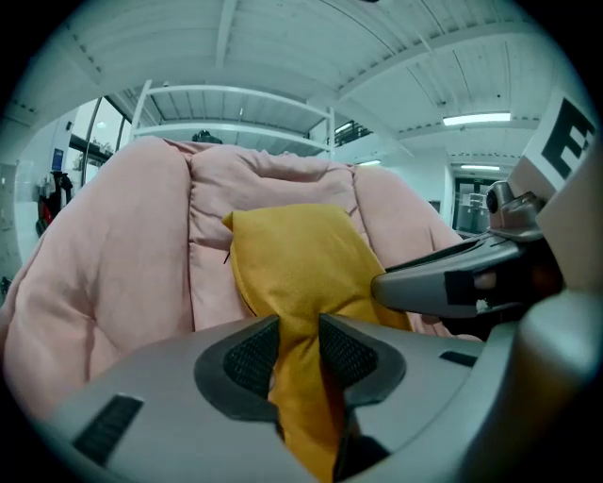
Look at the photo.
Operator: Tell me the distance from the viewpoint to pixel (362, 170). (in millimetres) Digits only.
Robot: 368
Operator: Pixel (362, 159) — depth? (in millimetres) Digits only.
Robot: 4444
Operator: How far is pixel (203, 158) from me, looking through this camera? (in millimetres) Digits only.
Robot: 196
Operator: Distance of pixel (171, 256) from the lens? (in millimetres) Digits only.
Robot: 134
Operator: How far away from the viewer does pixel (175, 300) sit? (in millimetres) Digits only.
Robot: 120
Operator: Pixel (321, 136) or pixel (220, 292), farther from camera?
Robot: pixel (321, 136)
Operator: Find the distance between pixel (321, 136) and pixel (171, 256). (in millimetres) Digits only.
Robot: 2085
